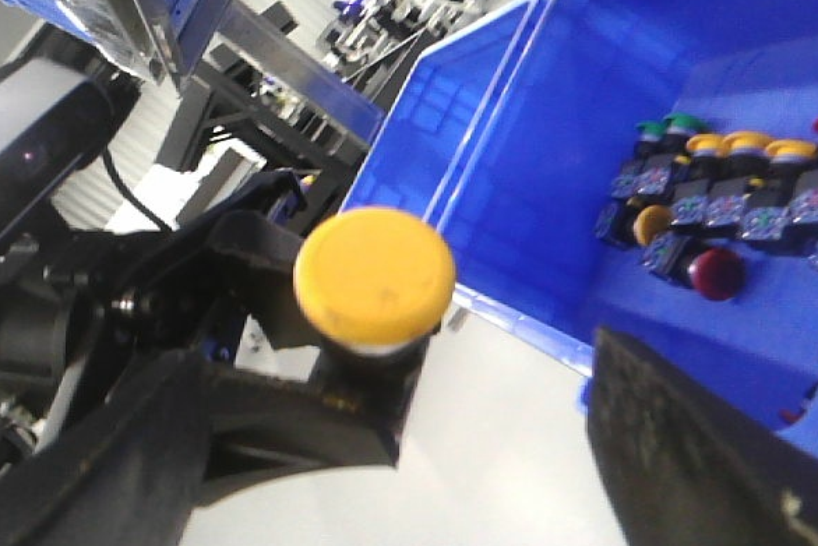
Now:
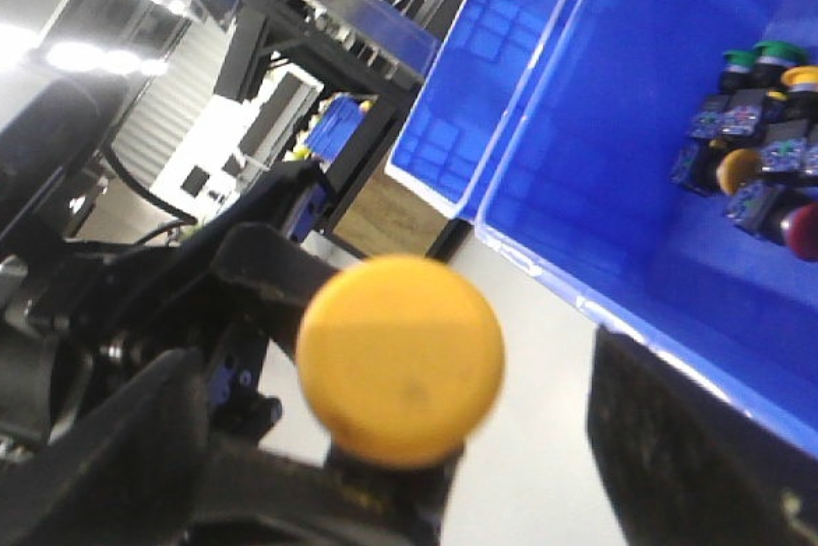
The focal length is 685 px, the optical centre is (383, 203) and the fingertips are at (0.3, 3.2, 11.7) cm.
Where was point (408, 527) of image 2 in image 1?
[376, 421]
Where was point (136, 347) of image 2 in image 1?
[145, 298]
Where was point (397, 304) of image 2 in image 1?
[372, 234]
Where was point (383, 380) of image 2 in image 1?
[363, 284]
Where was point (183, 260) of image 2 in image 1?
[182, 238]
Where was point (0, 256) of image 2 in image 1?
[19, 232]
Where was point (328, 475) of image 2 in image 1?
[312, 386]
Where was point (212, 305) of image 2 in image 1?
[202, 281]
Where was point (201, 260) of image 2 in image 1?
[197, 239]
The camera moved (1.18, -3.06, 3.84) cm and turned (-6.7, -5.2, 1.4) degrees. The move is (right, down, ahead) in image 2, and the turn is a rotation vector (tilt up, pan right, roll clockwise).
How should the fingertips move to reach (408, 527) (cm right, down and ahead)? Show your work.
Same point in image 1: (376, 421)
Lens distortion: small
Corrected for the turn = (376, 421) rotated by (6.7, 5.2, -1.4) degrees = (442, 335)
Shift in y = 335 - 527 = -192 px
Pixels from centre = 335 - 203 = 132 px
Depth = (focal length * move down - pixels from centre * move ahead) / shift = (685 * (-3.06) - 132 * 3.84) / (-192) = (-2096.1 - 506.88) / (-192) = -2602.98 / (-192) = 13.6 cm
Right of the camera = (x - centre x) * depth / focal length = (408 - 383) * 13.6 / 685 = 0.5 cm
Down from the camera = (y - centre y) * depth / focal length = (527 - 203) * 13.6 / 685 = 6.4 cm
Offset = (right, down, depth) - fingertips = (0.5, 6.4, 13.6) - (0.3, 3.2, 11.7) = (0.2, 3.2, 1.9) cm
Between the fingers? no
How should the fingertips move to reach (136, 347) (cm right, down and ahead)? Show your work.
Same point in image 1: (145, 298)
Lens distortion: small
Corrected for the turn = (145, 298) rotated by (6.7, 5.2, -1.4) degrees = (216, 221)
Shift in y = 221 - 347 = -126 px
Pixels from centre = 221 - 203 = 18 px
Depth = (focal length * move down - pixels from centre * move ahead) / shift = (685 * (-3.06) - 18 * 3.84) / (-126) = (-2096.1 - 69.12) / (-126) = -2165.22 / (-126) = 17.2 cm
Right of the camera = (x - centre x) * depth / focal length = (136 - 383) * 17.2 / 685 = -6.2 cm
Down from the camera = (y - centre y) * depth / focal length = (347 - 203) * 17.2 / 685 = 3.6 cm
Offset = (right, down, depth) - fingertips = (-6.2, 3.6, 17.2) - (0.3, 3.2, 11.7) = (-6.5, 0.4, 5.5) cm
Between the fingers? no
